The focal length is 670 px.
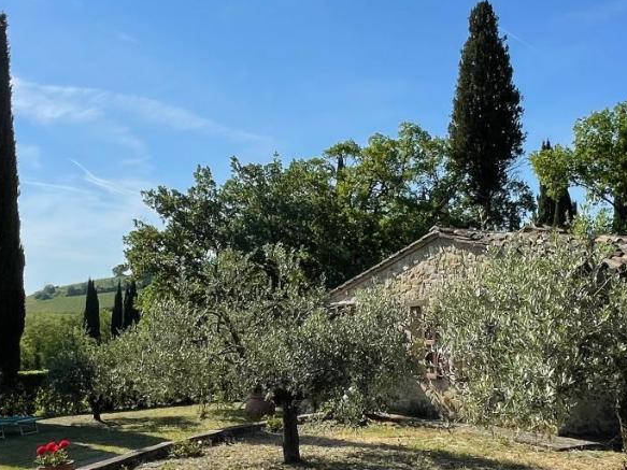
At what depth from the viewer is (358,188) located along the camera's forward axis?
3336 centimetres

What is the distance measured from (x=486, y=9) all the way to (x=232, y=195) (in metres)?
18.7

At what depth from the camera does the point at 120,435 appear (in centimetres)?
1562

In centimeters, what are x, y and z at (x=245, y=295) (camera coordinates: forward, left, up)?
(1198, 121, -108)

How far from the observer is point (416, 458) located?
11107mm

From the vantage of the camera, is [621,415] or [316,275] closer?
[621,415]

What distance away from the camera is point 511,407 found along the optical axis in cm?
650

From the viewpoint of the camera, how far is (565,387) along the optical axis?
6211 millimetres

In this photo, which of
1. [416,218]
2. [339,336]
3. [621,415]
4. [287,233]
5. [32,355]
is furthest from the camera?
[32,355]

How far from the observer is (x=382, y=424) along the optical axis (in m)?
15.5

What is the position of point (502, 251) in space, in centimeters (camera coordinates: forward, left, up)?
(798, -226, -20)

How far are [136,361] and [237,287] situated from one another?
3059 millimetres

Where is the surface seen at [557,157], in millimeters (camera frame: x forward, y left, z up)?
(34426, -12563, 3969)

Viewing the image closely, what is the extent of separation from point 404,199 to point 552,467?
76.4 ft

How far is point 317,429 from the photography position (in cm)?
1489

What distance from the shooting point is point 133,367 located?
13.3 m

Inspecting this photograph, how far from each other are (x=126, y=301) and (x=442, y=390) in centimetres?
3642

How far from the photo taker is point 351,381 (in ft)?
33.4

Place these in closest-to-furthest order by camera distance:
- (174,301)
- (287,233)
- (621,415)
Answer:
(621,415)
(174,301)
(287,233)

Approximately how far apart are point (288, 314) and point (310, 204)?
53.5 feet

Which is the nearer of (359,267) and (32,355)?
(359,267)

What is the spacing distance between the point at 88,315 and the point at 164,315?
37729 millimetres

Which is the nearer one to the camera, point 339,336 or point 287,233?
point 339,336
